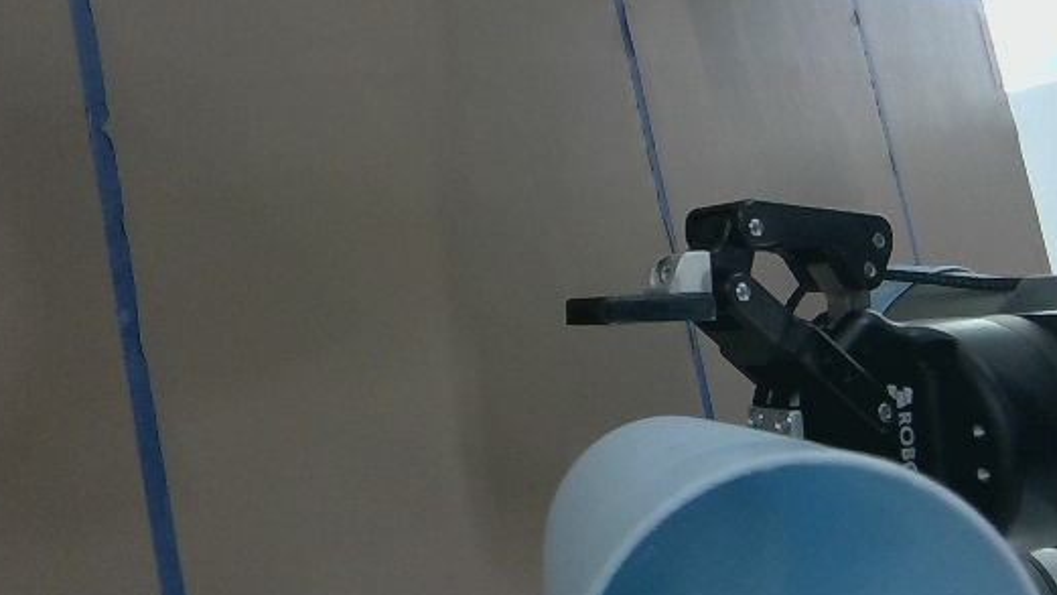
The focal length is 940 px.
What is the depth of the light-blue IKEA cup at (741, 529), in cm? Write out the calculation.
True size ≈ 9.7 cm
Edges: (548, 529), (993, 529)
Apparent size = 993 - 548 = 445 px
Distance = focal length * true size / apparent size = 940 * 9.7 / 445 = 20.5 cm
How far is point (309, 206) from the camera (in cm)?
47.5
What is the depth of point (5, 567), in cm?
35.2
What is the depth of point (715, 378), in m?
0.677
